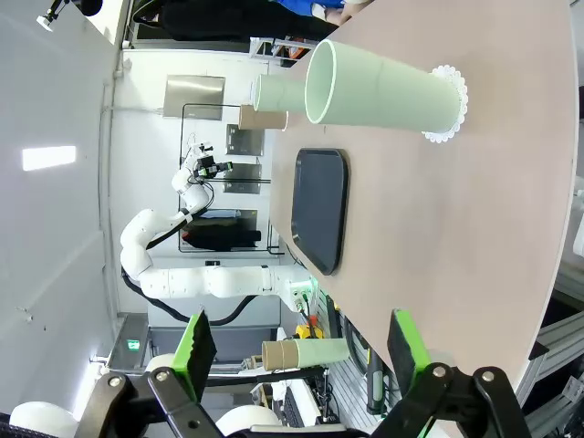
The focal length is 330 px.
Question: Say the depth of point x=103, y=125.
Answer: 3601 millimetres.

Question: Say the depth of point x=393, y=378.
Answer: 684 millimetres.

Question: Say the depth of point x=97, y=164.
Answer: 3590 millimetres.

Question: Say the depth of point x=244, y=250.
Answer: 4336 millimetres.

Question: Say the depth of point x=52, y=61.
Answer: 2042 millimetres.

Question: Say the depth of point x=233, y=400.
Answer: 3467 millimetres.

